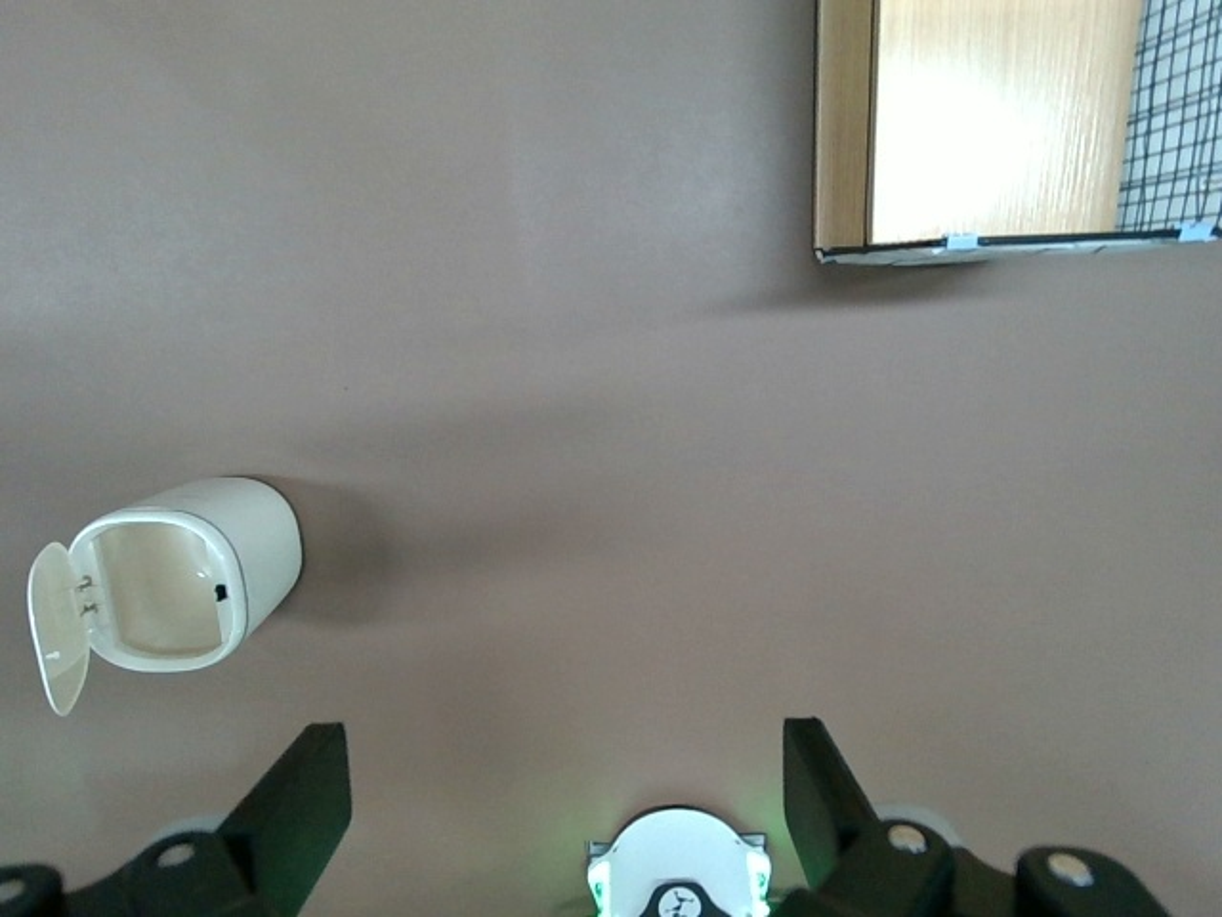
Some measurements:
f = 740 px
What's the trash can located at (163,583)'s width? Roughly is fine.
13 cm
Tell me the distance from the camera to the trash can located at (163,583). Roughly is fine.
59 cm
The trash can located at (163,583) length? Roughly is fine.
21 cm
